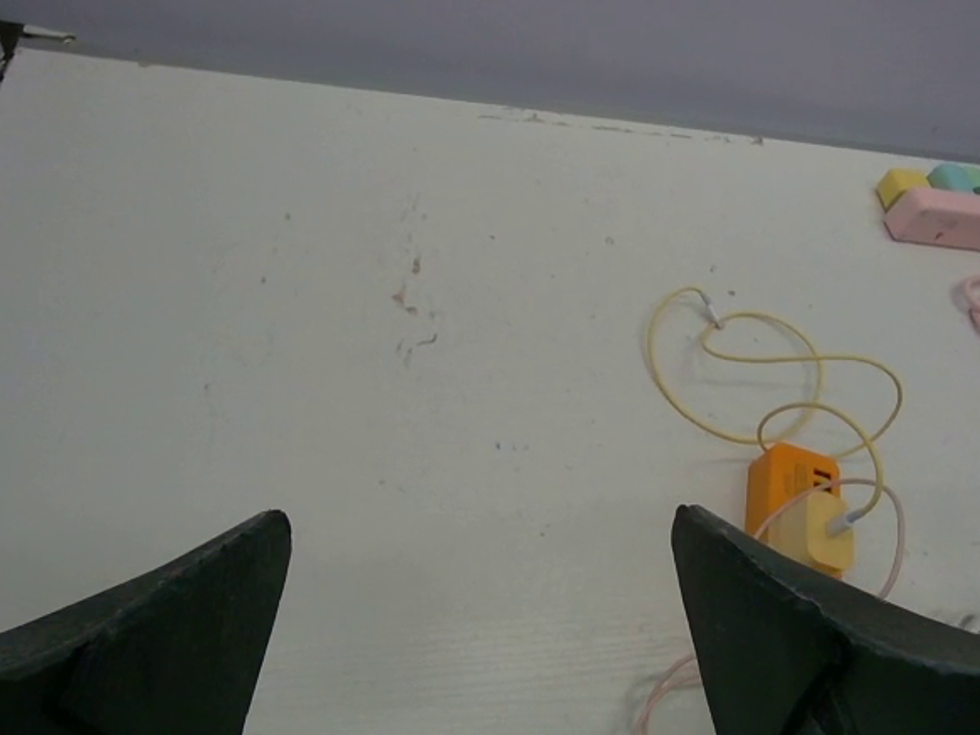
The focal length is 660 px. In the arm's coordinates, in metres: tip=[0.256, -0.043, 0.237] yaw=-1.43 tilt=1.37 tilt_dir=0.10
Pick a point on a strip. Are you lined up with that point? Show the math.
Strip: pixel (789, 480)
Going straight down, the gripper lands at: (417, 671)
Error right in the picture ≈ 0.225 m
Error up in the picture ≈ 0.115 m
Picture right, in the arm's axes = (cos(yaw), sin(yaw)) = (cos(-1.43), sin(-1.43)) = (0.140, -0.990)
Picture up, in the arm's axes = (-sin(yaw), cos(yaw)) = (0.990, 0.140)
Move = error right · picture right + error up · picture up = 0.225 · (0.140, -0.990) + 0.115 · (0.990, 0.140) = (0.145, -0.207) m
Target = tip + move = (0.256, -0.043) + (0.145, -0.207) = (0.401, -0.250) m
Length of the move = √(0.145² + (-0.207)²) = 0.253 m
Lined up (within 0.02 m)? 0.253 ≥ 0.02, so no
